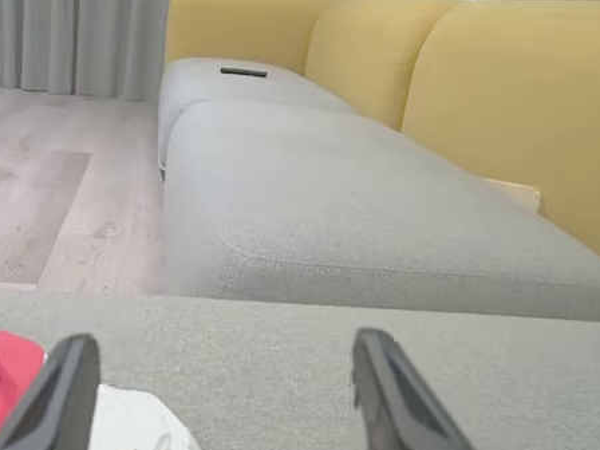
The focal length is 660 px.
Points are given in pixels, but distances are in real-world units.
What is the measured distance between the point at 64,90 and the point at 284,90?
2.221 metres

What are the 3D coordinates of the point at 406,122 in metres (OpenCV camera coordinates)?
(0.276, -0.268, 1.819)

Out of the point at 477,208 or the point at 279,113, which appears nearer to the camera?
the point at 477,208

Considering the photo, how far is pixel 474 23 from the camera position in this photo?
1559mm

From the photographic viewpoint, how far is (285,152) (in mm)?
1130

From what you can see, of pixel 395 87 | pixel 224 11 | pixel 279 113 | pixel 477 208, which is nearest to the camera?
pixel 477 208

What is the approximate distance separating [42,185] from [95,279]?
2.407 feet

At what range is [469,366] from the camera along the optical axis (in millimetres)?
463

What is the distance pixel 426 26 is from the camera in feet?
6.040

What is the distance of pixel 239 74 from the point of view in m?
2.213

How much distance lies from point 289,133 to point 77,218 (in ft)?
2.493

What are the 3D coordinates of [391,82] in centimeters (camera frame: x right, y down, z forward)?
(25.0, -39.5, 192.7)

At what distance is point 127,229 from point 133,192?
374mm

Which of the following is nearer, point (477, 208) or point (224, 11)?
point (477, 208)

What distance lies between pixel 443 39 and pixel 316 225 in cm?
102.7

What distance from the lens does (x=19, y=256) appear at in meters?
1.452

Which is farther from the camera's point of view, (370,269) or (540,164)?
(540,164)

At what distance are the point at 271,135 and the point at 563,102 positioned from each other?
49.8cm

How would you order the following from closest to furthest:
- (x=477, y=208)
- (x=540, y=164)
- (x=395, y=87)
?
1. (x=477, y=208)
2. (x=540, y=164)
3. (x=395, y=87)

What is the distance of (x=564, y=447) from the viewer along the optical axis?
378 mm

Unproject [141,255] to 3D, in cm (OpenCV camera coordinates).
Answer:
(-39.1, 7.3, 158.5)

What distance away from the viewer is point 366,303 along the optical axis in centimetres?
76.2

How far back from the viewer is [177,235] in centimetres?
102.8
